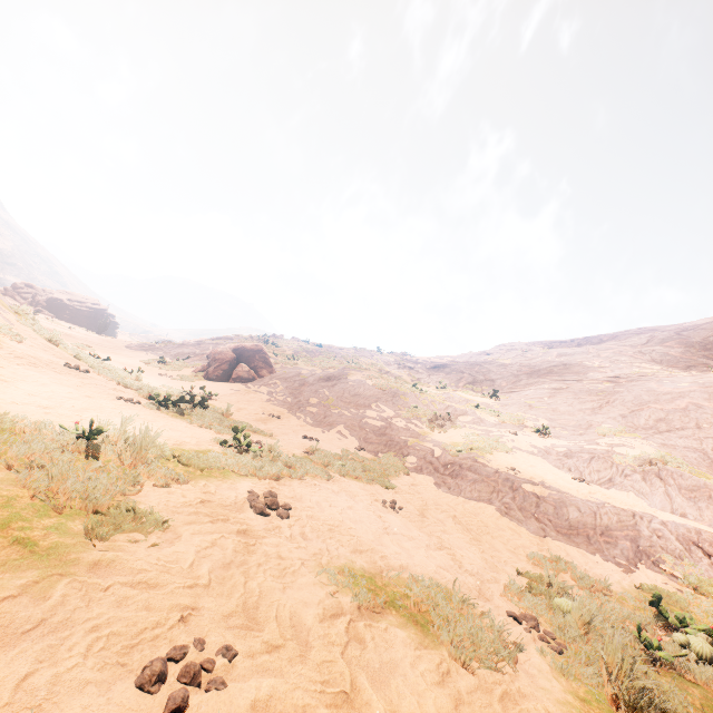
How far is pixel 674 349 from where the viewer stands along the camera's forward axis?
27328 millimetres

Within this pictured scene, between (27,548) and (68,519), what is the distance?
47 centimetres

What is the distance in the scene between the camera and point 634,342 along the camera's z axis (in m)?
30.0

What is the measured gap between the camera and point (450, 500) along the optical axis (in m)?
9.14

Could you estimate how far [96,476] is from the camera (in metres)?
3.41

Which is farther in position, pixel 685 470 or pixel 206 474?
pixel 685 470

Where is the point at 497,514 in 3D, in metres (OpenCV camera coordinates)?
(3.46, 3.87, 8.74)

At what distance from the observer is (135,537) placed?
280 cm

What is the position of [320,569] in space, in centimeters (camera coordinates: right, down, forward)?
(-34, 201, 337)

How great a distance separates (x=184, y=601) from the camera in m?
2.27

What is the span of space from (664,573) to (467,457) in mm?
5002

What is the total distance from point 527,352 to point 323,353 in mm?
19863

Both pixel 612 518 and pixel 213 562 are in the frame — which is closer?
pixel 213 562

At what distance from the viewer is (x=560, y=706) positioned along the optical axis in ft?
8.49

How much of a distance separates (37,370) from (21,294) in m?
63.4

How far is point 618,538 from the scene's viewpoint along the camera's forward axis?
7875 mm

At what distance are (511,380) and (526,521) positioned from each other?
19.4 metres

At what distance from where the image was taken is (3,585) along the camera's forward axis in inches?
73.9

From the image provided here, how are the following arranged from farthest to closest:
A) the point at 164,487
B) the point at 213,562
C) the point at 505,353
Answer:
the point at 505,353 → the point at 164,487 → the point at 213,562

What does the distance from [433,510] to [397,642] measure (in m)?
5.56

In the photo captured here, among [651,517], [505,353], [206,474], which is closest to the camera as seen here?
[206,474]

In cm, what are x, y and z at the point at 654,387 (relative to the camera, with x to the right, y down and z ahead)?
(1426, 147, 1706)

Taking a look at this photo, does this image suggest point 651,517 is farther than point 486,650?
Yes
